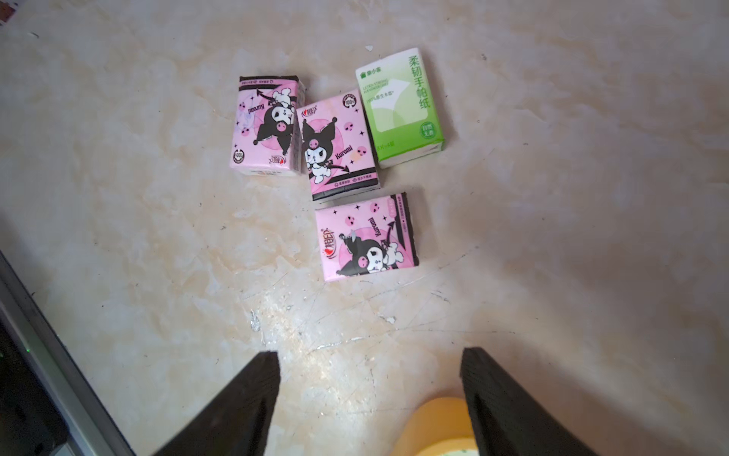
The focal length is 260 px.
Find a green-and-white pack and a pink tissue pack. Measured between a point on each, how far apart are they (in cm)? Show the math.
Green-and-white pack: at (393, 79), depth: about 20.2 cm
Pink tissue pack: at (267, 143), depth: about 21.1 cm
Gap across the image: about 11.2 cm
Depth gap = 21.1 - 20.2 = 0.9 cm
Total distance = sqrt(gap across the image^2 + depth gap^2) = sqrt(11.2^2 + 0.9^2) = 11.2 cm
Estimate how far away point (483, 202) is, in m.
0.212
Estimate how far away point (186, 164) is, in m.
0.246
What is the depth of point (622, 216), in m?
0.200
